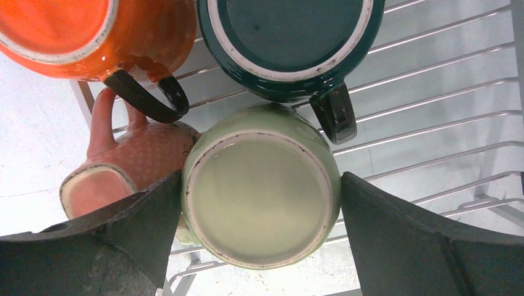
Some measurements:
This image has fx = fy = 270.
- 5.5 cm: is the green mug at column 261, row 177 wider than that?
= yes
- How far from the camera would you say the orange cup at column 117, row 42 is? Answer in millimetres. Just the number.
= 125
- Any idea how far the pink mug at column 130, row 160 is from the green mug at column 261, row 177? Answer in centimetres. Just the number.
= 6.9
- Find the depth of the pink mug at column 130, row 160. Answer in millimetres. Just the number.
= 137
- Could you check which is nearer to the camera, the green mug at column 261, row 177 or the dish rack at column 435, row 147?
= green mug
